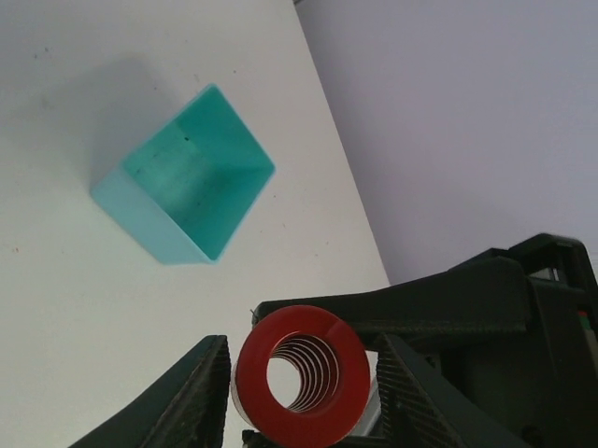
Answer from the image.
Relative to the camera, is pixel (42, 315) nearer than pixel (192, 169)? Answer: Yes.
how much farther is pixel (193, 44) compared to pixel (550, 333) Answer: 34 cm.
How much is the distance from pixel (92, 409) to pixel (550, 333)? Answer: 30 cm.
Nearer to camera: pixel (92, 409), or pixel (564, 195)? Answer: Pixel (92, 409).
